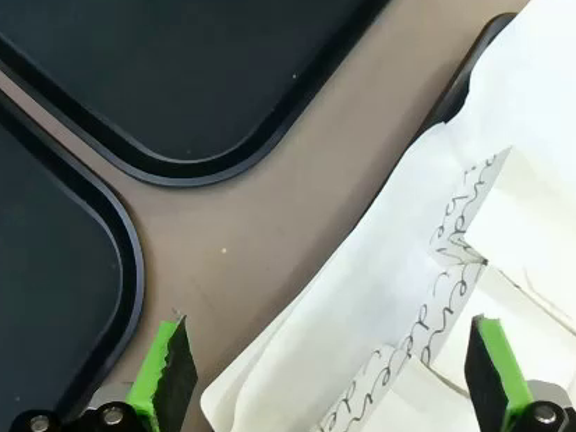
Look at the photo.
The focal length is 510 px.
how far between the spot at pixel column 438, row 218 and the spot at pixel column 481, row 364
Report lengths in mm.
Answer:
118mm
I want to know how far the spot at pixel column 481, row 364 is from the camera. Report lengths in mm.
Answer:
115mm
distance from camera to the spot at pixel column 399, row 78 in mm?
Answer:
267mm
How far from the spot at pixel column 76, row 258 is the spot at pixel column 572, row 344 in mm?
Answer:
250mm
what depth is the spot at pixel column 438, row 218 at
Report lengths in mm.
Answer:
225mm
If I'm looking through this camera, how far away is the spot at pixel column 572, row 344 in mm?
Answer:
210mm
